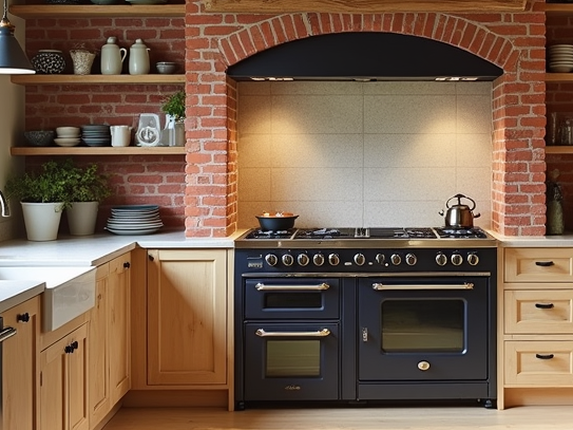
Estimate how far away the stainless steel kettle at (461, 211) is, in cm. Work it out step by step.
Endpoints: (439, 213), (478, 213)
Real span ≈ 22.6 cm
Span in pixels = 478 - 439 = 39 px
Focal length ≈ 900 px
Distance from the camera = focal length · real span / span in pixels = 900 · 22.6 / 39 = 521.5 cm
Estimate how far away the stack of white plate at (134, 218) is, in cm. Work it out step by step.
Endpoints: (106, 222), (162, 222)
Real span ≈ 32.9 cm
Span in pixels = 162 - 106 = 56 px
Distance from the camera = focal length · real span / span in pixels = 900 · 32.9 / 56 = 528.8 cm
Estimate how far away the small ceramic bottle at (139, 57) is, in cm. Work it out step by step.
Endpoints: (139, 38), (139, 75)
Real span ≈ 21.9 cm
Span in pixels = 75 - 38 = 37 px
Distance from the camera = focal length · real span / span in pixels = 900 · 21.9 / 37 = 532.7 cm
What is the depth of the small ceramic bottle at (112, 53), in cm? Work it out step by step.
Endpoints: (113, 36), (113, 75)
Real span ≈ 22.9 cm
Span in pixels = 75 - 36 = 39 px
Distance from the camera = focal length · real span / span in pixels = 900 · 22.9 / 39 = 528.5 cm
